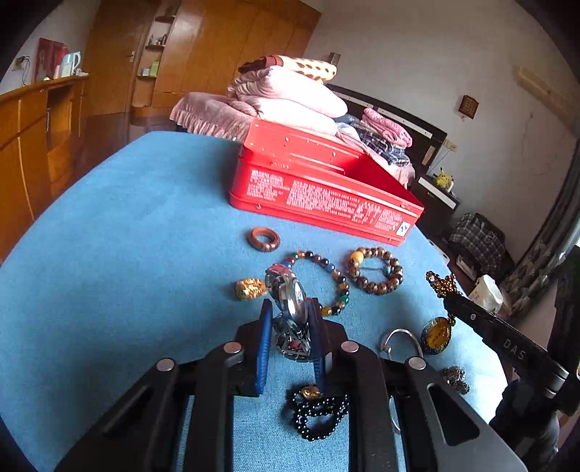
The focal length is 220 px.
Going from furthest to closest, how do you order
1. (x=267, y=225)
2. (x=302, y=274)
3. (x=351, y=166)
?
(x=351, y=166)
(x=267, y=225)
(x=302, y=274)

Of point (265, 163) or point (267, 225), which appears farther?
point (267, 225)

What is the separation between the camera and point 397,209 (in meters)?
0.25

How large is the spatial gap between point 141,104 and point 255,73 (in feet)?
8.41

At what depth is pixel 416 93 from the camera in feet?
6.05

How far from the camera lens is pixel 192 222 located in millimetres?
194

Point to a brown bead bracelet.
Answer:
[377,271]

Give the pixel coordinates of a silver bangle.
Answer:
[401,340]

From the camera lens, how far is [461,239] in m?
1.70

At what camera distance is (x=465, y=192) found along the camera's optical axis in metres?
1.78

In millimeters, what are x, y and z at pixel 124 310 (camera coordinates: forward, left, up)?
(109, 105, -40)

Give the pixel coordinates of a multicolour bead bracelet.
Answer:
(337,280)

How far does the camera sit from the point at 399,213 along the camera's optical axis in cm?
25.6

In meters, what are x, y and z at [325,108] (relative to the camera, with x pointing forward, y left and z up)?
(1.166, -0.220, 0.853)

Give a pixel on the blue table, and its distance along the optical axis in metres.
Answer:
[127,254], 0.140 metres

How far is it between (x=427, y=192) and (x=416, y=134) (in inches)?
31.03

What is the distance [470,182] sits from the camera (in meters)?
1.72

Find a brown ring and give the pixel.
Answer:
[264,239]

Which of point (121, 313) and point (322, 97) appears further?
point (322, 97)

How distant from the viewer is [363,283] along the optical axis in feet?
0.64

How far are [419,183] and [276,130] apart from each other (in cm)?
201.2

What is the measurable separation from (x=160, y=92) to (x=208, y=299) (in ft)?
11.07

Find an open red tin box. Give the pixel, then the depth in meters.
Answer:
(326, 189), 0.227 meters
